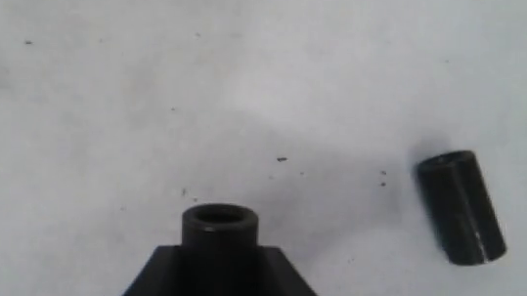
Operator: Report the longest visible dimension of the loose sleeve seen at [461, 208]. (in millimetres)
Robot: 40
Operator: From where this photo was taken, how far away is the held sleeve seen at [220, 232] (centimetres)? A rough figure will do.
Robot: 10
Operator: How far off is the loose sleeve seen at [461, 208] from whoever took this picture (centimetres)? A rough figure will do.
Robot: 17
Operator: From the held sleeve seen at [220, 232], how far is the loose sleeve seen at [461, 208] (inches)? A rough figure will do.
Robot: 4
